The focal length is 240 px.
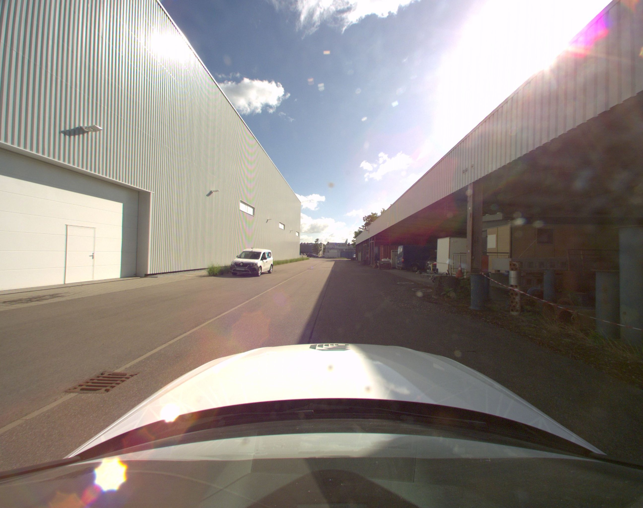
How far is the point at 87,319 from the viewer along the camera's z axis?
5.43m

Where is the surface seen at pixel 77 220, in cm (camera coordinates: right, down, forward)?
(-1000, -126, 968)

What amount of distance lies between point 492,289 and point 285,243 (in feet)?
130

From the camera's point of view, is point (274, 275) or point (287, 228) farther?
point (287, 228)

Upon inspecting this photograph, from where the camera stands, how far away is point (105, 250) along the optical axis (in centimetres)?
1087

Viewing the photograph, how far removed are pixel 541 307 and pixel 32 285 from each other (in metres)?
15.5

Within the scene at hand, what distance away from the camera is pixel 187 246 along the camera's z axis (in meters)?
15.8

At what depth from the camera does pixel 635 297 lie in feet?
12.7

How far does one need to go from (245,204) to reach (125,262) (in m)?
15.1

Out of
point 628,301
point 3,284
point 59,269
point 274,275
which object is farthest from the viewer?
point 274,275

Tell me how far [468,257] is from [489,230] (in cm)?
311

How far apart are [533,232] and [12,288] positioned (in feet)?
59.1

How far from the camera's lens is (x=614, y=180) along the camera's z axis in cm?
1071

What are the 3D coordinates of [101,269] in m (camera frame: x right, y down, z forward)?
(-10.01, 0.76, 10.74)

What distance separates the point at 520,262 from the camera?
680 cm

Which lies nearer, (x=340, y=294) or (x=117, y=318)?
(x=117, y=318)

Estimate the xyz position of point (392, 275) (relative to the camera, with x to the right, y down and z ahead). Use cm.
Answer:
(469, 161, 1705)

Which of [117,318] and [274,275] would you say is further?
[274,275]

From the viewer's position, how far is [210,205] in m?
18.4

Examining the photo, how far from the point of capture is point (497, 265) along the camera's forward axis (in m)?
7.26

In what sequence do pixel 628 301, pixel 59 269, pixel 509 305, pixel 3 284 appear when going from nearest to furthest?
pixel 628 301 → pixel 509 305 → pixel 3 284 → pixel 59 269

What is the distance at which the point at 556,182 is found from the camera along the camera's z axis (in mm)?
11376

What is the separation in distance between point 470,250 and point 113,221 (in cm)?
1518
